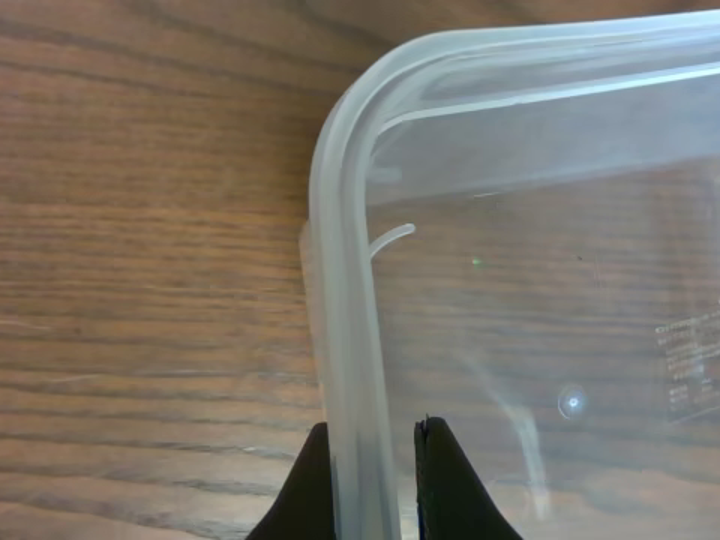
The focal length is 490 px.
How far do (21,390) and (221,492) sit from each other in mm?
90

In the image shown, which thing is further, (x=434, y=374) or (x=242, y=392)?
(x=242, y=392)

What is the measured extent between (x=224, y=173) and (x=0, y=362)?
4.60 inches

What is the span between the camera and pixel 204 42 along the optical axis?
0.222 m

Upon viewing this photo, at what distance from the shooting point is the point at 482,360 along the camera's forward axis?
19.3 centimetres

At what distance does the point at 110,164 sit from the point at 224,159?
4.7cm

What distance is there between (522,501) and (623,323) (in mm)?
86

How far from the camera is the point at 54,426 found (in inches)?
8.17

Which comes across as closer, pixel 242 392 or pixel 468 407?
pixel 468 407

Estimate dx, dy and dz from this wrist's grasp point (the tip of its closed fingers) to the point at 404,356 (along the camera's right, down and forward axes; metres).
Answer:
(0.010, 0.000, 0.098)

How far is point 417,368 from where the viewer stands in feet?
0.631

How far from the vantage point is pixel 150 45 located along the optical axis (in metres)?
0.220

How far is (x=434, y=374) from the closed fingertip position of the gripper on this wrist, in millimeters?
100

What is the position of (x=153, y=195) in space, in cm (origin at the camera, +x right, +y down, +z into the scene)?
(-8.7, -3.2, 21.6)

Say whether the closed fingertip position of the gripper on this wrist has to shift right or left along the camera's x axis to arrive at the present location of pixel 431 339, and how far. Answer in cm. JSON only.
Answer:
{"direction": "right", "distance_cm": 2.1}

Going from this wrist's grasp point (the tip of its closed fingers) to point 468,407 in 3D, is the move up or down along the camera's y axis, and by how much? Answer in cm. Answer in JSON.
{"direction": "down", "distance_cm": 2.1}

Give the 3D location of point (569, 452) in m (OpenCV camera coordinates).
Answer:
(0.087, 0.076, 0.194)

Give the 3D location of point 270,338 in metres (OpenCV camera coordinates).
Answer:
(-0.038, 0.029, 0.215)

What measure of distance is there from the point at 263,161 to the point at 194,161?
0.096 feet

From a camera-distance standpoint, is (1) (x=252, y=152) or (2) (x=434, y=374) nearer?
(2) (x=434, y=374)

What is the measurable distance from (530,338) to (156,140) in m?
0.179

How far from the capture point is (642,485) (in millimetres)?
197

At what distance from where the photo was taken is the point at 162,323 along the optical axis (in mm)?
213

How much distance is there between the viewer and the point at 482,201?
19.8 centimetres

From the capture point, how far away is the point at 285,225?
8.60 inches
